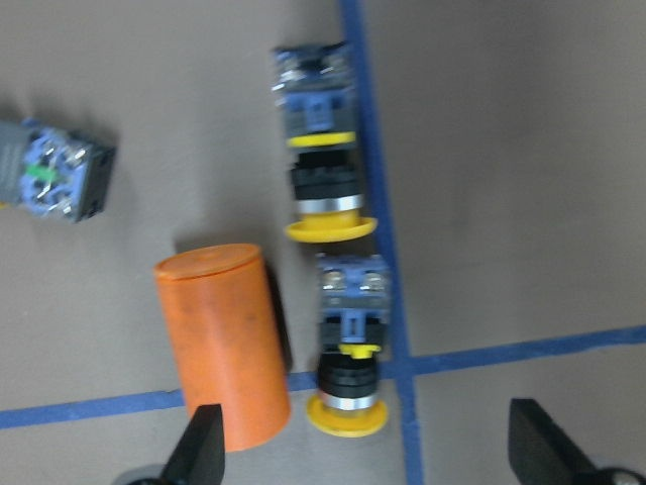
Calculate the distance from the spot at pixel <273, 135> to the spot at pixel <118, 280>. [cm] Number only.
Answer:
10.1
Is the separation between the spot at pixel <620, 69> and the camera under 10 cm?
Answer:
No
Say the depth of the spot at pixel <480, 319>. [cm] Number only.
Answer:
23.6
